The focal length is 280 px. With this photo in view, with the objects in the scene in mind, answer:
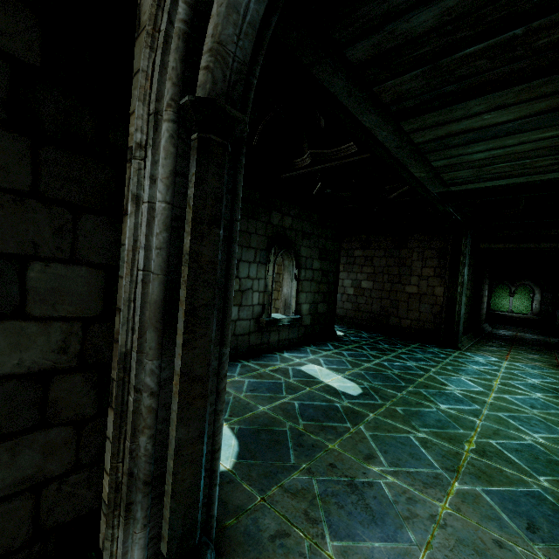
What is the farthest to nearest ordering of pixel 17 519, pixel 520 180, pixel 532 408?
pixel 520 180, pixel 532 408, pixel 17 519

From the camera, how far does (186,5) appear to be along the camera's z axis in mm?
1529

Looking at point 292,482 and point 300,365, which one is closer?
point 292,482

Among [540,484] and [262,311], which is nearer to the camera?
[540,484]

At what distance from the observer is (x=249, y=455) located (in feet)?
10.6

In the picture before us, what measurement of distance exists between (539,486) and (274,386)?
145 inches

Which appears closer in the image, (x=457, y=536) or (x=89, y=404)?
(x=89, y=404)

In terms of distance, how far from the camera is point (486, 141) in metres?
4.24

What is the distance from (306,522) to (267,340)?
5216 mm

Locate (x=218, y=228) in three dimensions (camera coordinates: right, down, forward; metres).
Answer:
(-0.39, -0.33, 1.79)

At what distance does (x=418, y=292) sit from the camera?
11047 mm

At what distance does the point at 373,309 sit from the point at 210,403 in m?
11.3

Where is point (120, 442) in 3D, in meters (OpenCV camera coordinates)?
(-0.98, 1.01, 1.73)

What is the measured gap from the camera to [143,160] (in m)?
1.71

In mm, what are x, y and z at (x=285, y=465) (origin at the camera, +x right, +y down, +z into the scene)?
(63, 2067, 3098)

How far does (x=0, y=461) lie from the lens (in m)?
1.63

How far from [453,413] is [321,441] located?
8.74 feet

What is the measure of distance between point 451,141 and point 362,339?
7370mm

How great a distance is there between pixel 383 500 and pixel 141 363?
2667 millimetres

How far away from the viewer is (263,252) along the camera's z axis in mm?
7219

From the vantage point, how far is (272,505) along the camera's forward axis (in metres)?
2.55

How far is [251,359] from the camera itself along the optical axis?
6.82 meters

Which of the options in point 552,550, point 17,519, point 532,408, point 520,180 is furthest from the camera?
point 520,180
